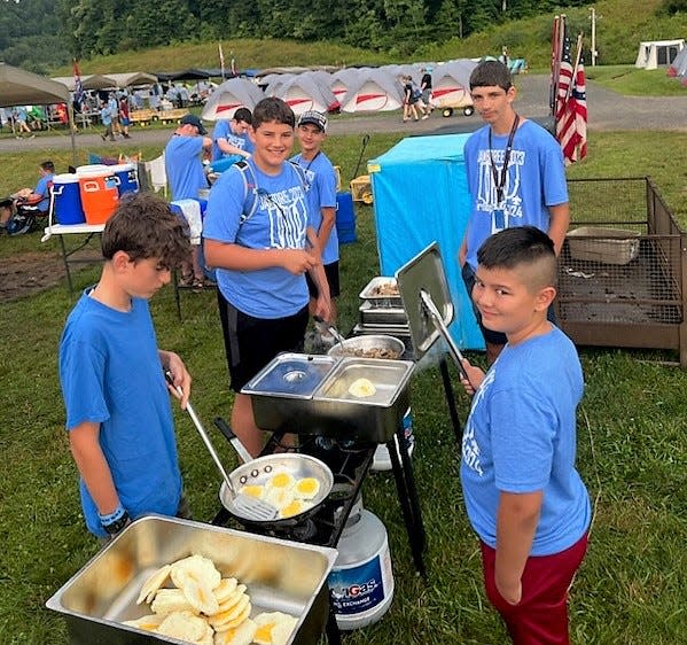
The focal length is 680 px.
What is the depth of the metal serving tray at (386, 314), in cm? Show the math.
Opposite edges: (359, 314), (405, 312)
True size ≈ 27.5 cm
Size in pixels = √((405 − 359)² + (314 − 312)²) = 46 px
Distance from the camera = focal length × true size ÷ size in pixels = 680 × 27.5 ÷ 46 = 406.5 cm
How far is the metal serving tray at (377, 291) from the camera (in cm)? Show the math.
Opposite edges: (358, 296), (400, 296)
True size ≈ 26.1 cm
Size in pixels = 400 − 358 = 42 px
Distance from the camera = focal length × true size ÷ size in pixels = 680 × 26.1 ÷ 42 = 422.6 cm
